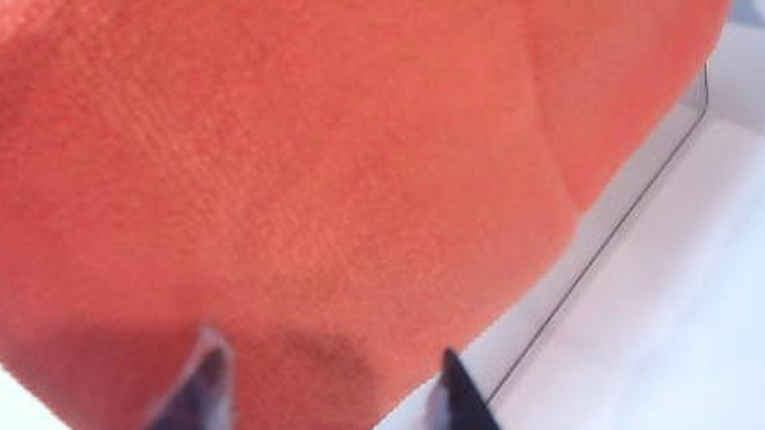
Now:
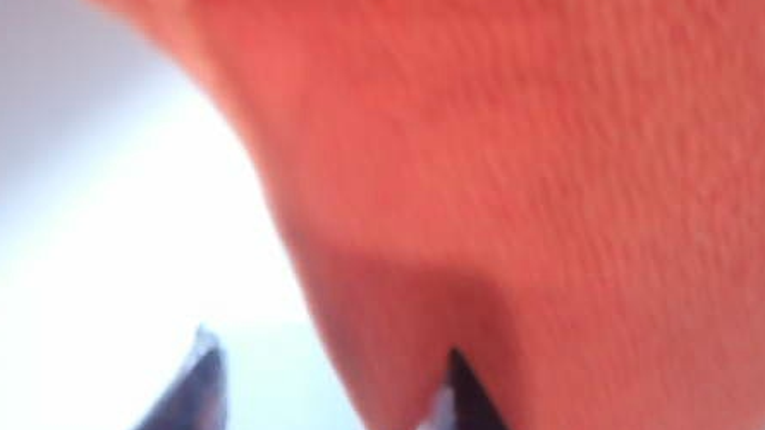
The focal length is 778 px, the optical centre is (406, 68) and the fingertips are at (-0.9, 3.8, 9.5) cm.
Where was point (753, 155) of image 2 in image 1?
[309, 219]
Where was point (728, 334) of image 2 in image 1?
[345, 327]
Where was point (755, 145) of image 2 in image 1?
[308, 213]
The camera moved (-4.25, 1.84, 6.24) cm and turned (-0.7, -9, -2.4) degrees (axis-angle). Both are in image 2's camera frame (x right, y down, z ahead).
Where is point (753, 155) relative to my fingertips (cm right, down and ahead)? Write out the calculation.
In image 1: (309, 219)
Lens distortion: small
Corrected for the turn = (309, 219) rotated by (0.7, 9, 2.4) degrees = (426, 206)
Shift in x = 426 − 753 = -327 px
Pixels from centre = 426 − 406 = 20 px
Depth = (focal length × move right − pixels from centre × move ahead) / shift = (778 × (-4.25) − 20 × 6.24) / (-327) = (-3306.5 − 124.8) / (-327) = -3431.3 / (-327) = 10.5 cm
Right of the camera = (x − centre x) × depth / focal length = (753 − 406) × 10.5 / 778 = 4.7 cm
Down from the camera = (y − centre y) × depth / focal length = (155 − 68) × 10.5 / 778 = 1.2 cm
Offset = (right, down, depth) − fingertips = (4.7, 1.2, 10.5) − (-0.9, 3.8, 9.5) = (5.6, -2.6, 1.0) cm
Is that point where the fingertips would close? no
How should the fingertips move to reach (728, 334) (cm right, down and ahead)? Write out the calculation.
In image 1: (345, 327)
Lens distortion: small
Corrected for the turn = (345, 327) rotated by (0.7, 9, 2.4) degrees = (457, 316)
Shift in x = 457 − 728 = -271 px
Pixels from centre = 457 − 406 = 51 px
Depth = (focal length × move right − pixels from centre × move ahead) / shift = (778 × (-4.25) − 51 × 6.24) / (-271) = (-3306.5 − 318.24) / (-271) = -3624.74 / (-271) = 13.4 cm
Right of the camera = (x − centre x) × depth / focal length = (728 − 406) × 13.4 / 778 = 5.5 cm
Down from the camera = (y − centre y) × depth / focal length = (334 − 68) × 13.4 / 778 = 4.6 cm
Offset = (right, down, depth) − fingertips = (5.5, 4.6, 13.4) − (-0.9, 3.8, 9.5) = (6.4, 0.8, 3.9) cm
Is that point where the fingertips would close? no
